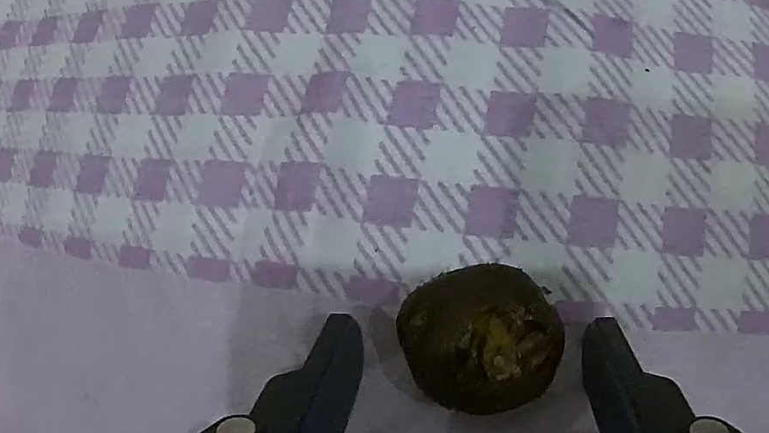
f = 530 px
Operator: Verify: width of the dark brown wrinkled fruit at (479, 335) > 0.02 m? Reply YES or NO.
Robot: YES
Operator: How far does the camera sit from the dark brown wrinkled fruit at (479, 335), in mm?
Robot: Approximately 107 mm.
